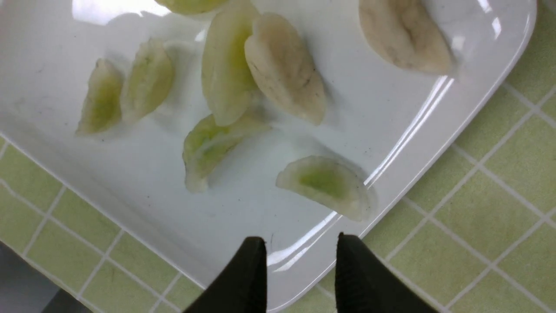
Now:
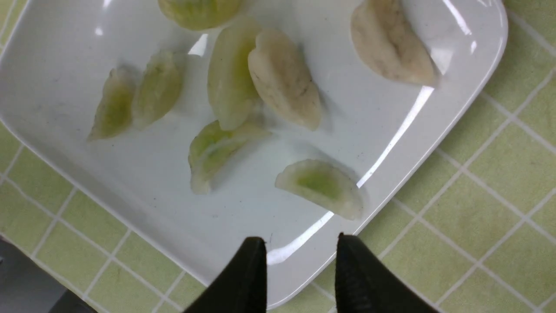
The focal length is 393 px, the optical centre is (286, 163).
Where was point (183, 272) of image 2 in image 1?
[179, 273]
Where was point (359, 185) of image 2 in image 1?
[366, 183]
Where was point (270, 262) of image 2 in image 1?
[270, 264]
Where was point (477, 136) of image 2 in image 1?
[496, 130]
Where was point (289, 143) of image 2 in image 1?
[290, 138]
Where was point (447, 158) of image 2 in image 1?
[462, 154]
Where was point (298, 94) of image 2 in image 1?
[300, 86]
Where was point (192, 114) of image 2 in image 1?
[186, 107]
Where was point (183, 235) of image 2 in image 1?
[180, 235]
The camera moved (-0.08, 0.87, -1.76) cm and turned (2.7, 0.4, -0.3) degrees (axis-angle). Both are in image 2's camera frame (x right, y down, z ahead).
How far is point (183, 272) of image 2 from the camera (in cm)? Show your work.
Match in image 1: (179, 273)
Lens distortion: small
With the camera's turn undone = (179, 273) rotated by (-2.7, -0.4, 0.3) degrees = (174, 293)
Shift in y = 293 - 272 = 21 px
Pixels from centre = 293 - 163 = 130 px
Depth = (focal length * move down - pixels from centre * move ahead) / shift = (393 * 0.87 - 130 * (-1.76)) / 21 = (341.91 - (-228.8)) / 21 = 570.71 / 21 = 27.2 cm
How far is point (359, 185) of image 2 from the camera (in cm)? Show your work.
Match in image 1: (366, 183)
Lens distortion: small
With the camera's turn undone = (366, 183) rotated by (-2.7, -0.4, 0.3) degrees = (363, 202)
Shift in y = 202 - 185 = 17 px
Pixels from centre = 202 - 163 = 39 px
Depth = (focal length * move down - pixels from centre * move ahead) / shift = (393 * 0.87 - 39 * (-1.76)) / 17 = (341.91 - (-68.64)) / 17 = 410.55 / 17 = 24.2 cm
